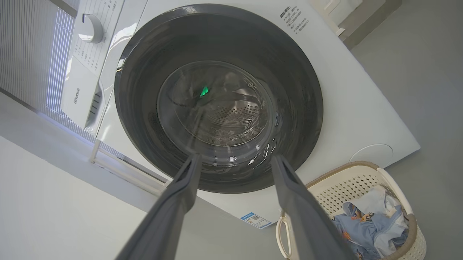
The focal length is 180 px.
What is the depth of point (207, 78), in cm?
39.6
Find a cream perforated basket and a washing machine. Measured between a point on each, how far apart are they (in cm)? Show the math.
Cream perforated basket: pixel (341, 185), depth ≈ 45.5 cm
Washing machine: pixel (227, 79), depth ≈ 39.6 cm
Offset in the image plane ≈ 39.1 cm
Depth offset = 45.5 − 39.6 = 5.9 cm
Total distance = √(offset in the image plane² + depth offset²) = √(39.1² + 5.9²) = 39.5 cm
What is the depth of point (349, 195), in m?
0.457
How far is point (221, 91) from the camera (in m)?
0.421
